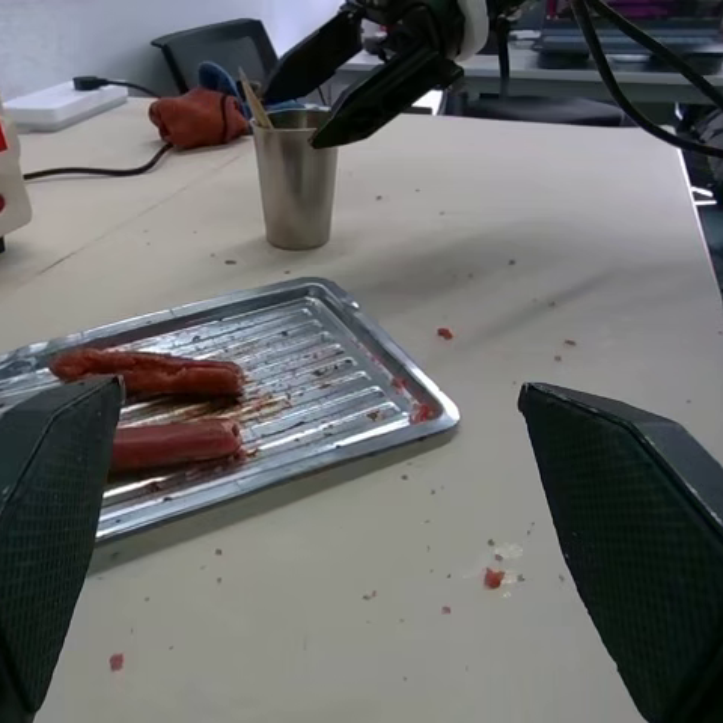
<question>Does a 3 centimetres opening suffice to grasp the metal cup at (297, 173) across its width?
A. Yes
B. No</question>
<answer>B</answer>
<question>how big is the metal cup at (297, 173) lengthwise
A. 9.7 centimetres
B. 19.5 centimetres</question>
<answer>A</answer>
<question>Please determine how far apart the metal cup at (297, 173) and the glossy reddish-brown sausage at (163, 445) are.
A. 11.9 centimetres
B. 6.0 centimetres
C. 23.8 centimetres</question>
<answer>C</answer>
